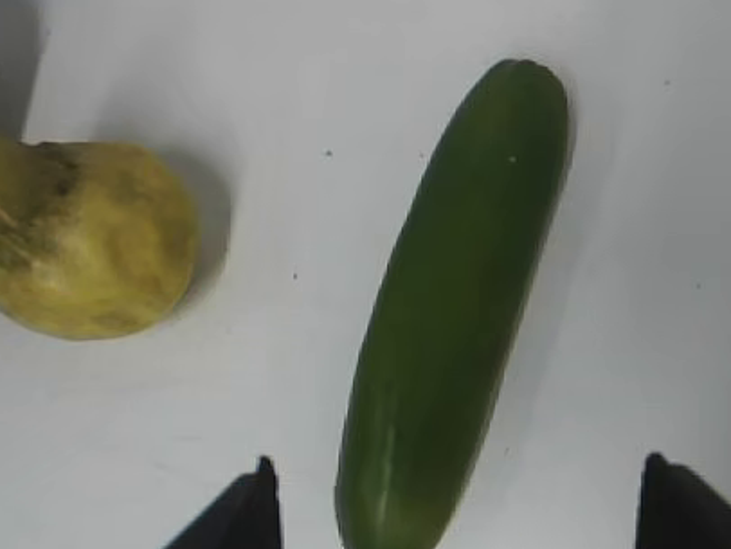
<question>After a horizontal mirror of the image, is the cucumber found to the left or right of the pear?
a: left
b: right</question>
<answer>a: left</answer>
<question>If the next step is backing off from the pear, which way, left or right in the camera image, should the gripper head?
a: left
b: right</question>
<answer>b: right</answer>
